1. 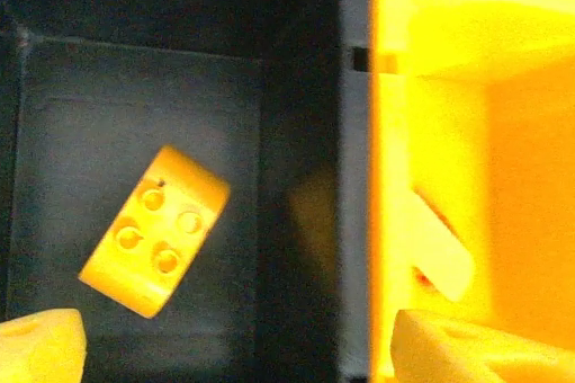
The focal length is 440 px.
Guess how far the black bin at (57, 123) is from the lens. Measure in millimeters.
178
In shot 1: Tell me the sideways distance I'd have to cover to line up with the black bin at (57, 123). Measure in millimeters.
left: 73
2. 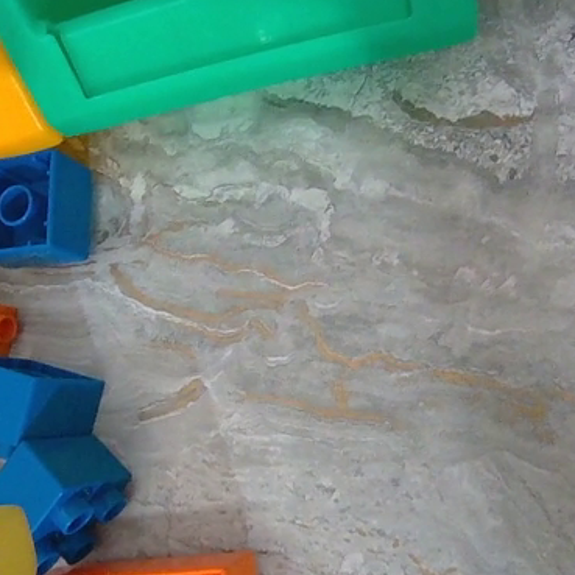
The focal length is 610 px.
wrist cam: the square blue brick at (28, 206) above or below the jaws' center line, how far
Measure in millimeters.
up: 19
